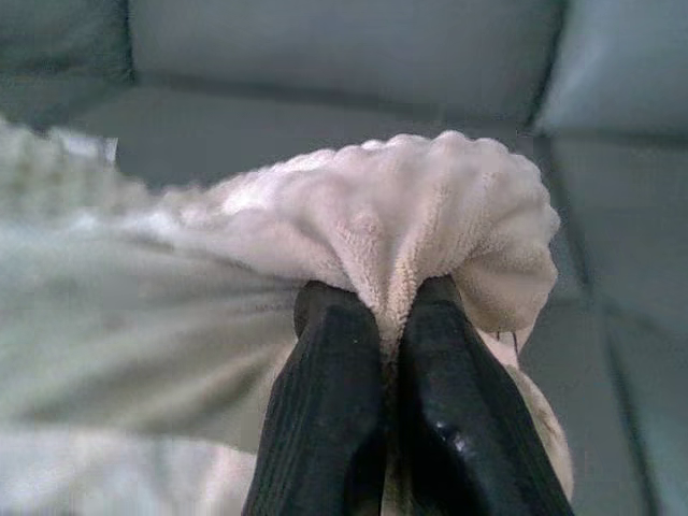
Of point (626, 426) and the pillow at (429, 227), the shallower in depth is the pillow at (429, 227).
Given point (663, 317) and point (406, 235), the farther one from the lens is point (663, 317).
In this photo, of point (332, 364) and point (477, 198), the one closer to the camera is point (332, 364).
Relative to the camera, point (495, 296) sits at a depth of 114mm.
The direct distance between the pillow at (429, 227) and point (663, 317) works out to 293mm.
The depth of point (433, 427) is 59mm.
